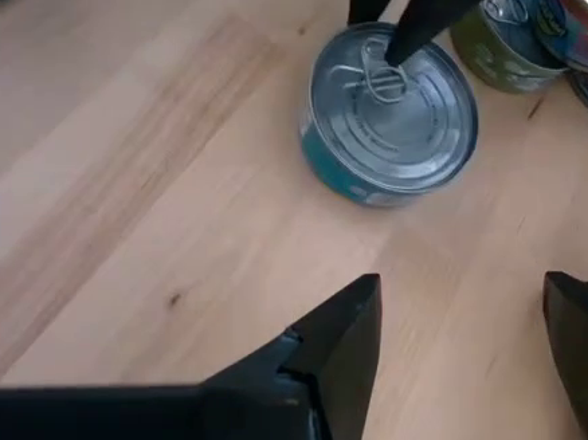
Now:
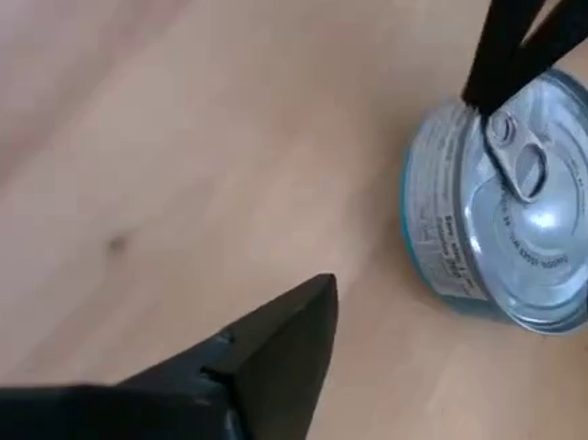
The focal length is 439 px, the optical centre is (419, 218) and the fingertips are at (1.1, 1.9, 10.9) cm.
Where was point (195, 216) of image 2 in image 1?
[229, 275]
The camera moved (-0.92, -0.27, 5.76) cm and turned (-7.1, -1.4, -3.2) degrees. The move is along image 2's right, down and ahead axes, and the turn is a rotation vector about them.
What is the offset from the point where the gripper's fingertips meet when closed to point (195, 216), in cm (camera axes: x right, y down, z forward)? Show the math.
Same point in image 1: (229, 275)
Lens distortion: small
Without the rotation = (229, 275) rotated by (7.1, 1.4, 3.2) degrees = (242, 210)
Disparity in x = 242 - 195 = 47 px
Pixels from centre = 242 - 419 = -177 px
Depth = (focal length * move right - pixels from centre * move ahead) / disparity = (439 * (-0.92) - (-177) * 5.76) / 47 = (-403.88 - (-1019.52)) / 47 = 615.64 / 47 = 13.1 cm
Right of the camera = (x - centre x) * depth / focal length = (195 - 419) * 13.1 / 439 = -6.7 cm
Down from the camera = (y - centre y) * depth / focal length = (216 - 218) * 13.1 / 439 = -0.1 cm
From the fingertips = (right, down, depth) - fingertips = (-6.7, -0.1, 13.1) - (1.1, 1.9, 10.9) = (-7.8, -2.0, 2.2) cm
Between the fingers? no
